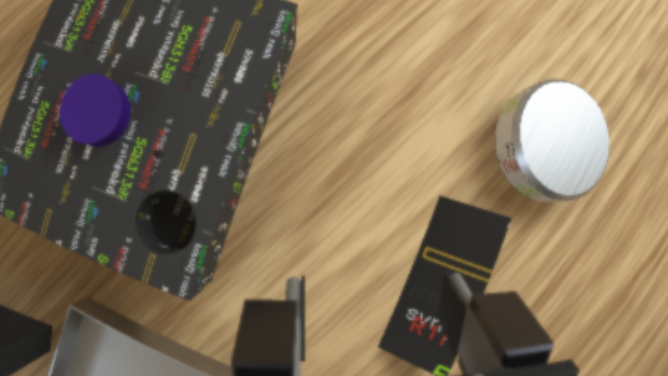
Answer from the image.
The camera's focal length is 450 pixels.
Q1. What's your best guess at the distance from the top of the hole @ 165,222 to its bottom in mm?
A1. 29 mm

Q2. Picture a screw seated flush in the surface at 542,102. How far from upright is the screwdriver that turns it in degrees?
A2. 1 deg

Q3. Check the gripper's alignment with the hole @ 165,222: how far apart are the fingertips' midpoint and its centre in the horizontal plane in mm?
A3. 95 mm

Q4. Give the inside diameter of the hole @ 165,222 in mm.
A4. 33 mm

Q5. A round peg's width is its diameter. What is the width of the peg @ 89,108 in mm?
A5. 36 mm

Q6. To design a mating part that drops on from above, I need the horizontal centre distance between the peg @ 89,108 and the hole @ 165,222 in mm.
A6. 69 mm

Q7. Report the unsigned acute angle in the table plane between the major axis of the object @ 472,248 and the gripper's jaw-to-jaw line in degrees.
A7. 68 deg

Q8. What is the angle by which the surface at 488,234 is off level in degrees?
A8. 38 deg

